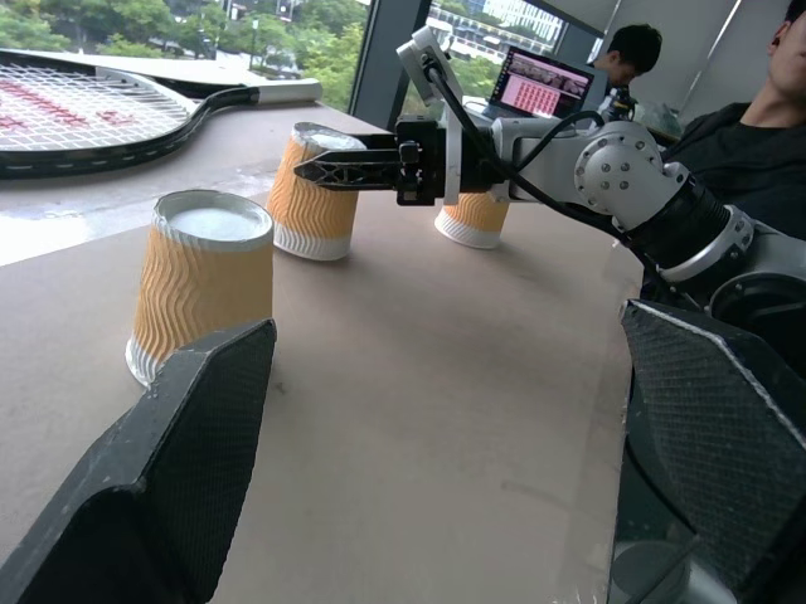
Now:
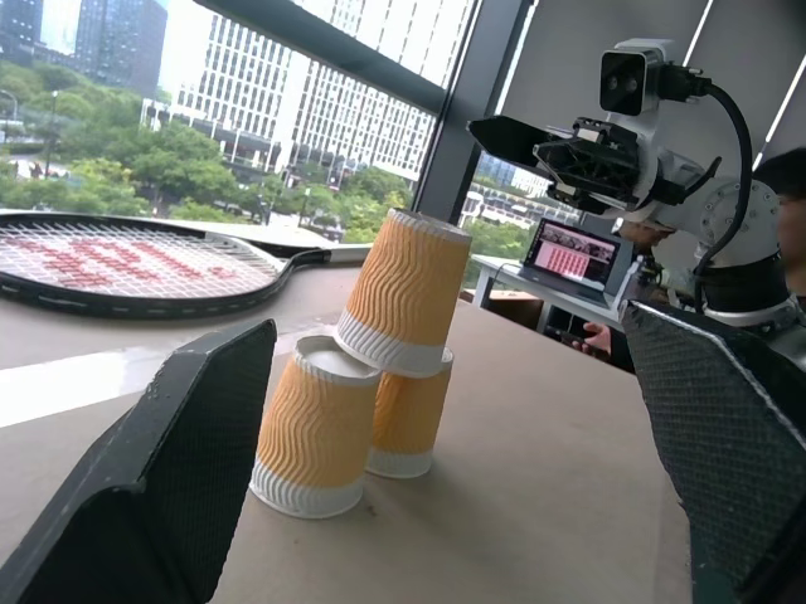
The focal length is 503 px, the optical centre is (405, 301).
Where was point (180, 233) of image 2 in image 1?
[62, 69]
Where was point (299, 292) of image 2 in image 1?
[216, 140]
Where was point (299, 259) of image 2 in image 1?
[216, 100]
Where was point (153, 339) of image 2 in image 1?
[18, 202]
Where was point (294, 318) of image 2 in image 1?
[208, 171]
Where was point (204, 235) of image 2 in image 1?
[94, 72]
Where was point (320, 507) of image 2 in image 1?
hidden
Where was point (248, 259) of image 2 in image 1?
[153, 101]
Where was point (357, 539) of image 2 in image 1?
hidden
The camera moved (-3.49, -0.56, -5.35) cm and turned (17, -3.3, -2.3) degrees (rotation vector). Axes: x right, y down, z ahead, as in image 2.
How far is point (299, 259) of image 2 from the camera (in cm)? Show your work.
In image 1: (216, 100)
Lens distortion: small
With the camera's turn undone = (216, 100) rotated by (-17, 3.3, 2.3) degrees = (265, 255)
Disparity in x = 265 − 299 = -34 px
Pixels from centre = 265 − 405 = -140 px
Depth = (focal length × move right − pixels from centre × move ahead) / disparity = (503 × (-3.49) − (-140) × (-5.35)) / (-34) = (-1755.47 − 749) / (-34) = -2504.47 / (-34) = 73.7 cm
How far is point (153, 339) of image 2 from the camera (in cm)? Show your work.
In image 1: (18, 202)
Lens distortion: too large to triangulate
Depth ≈ 40.2 cm
